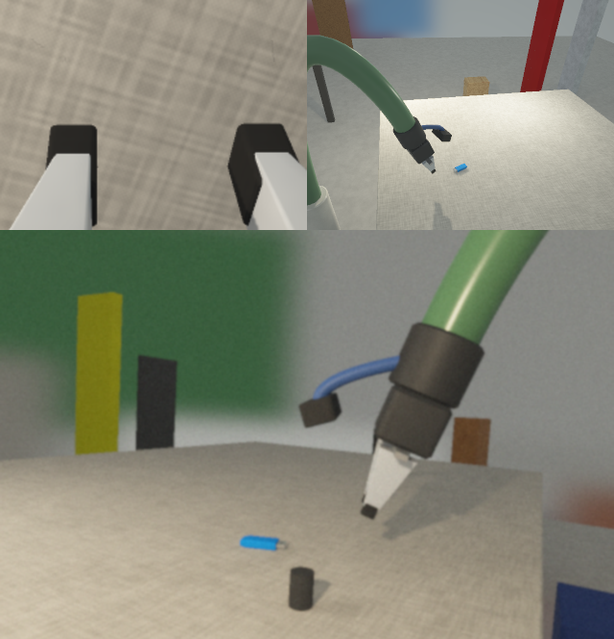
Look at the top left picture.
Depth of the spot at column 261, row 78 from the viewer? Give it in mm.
about 159 millimetres
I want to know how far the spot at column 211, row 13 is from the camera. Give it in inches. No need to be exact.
about 6 inches
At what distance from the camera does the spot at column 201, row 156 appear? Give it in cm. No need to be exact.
about 17 centimetres
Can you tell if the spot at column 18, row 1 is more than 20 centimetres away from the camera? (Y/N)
N
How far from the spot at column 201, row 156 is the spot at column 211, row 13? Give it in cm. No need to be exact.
about 5 centimetres
